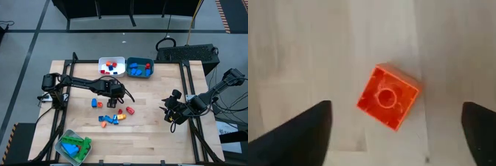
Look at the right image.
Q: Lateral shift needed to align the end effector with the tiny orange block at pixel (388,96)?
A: Should be 0.1 inches left.
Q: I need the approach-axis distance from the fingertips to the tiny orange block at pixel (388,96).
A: Approx. 1.6 inches.
